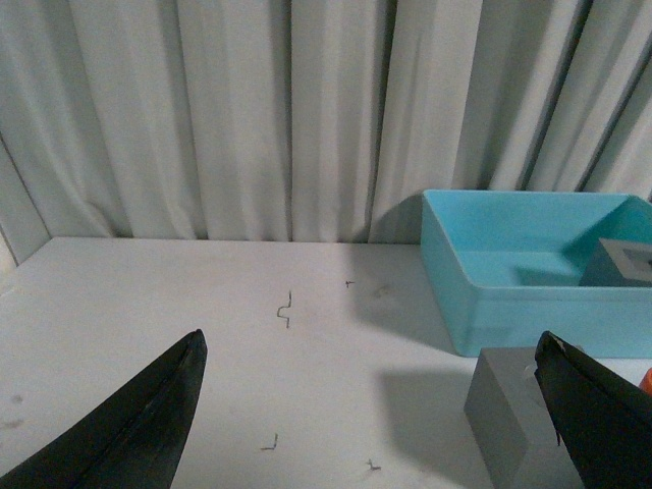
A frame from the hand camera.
I wonder if the point at (337, 449) is further away from the camera than the point at (271, 83). Reply YES or NO.
NO
If you stretched a string from the point at (609, 71) straight to the point at (271, 83), how long would it be, in m? No need to be exact.
Straight line: 0.41 metres.
Is the point at (327, 64) nearer to the camera than the point at (462, 468), or the other way round?
The point at (462, 468) is nearer.
What's the z-distance of the point at (67, 120) from the camera, in m? No need to be exact.
Looks like 0.55 metres.
Please tell me the depth of the point at (609, 71) as seen from the camera. In m, please. No need to be exact.
0.49 metres or so.
For this image, determine the depth of the point at (258, 204). In m, please. No need to be exact.
It's 0.62 metres away.
From the point at (337, 449), how far is the point at (67, 120), in m? No need to be exact.
Estimated: 0.54 metres.
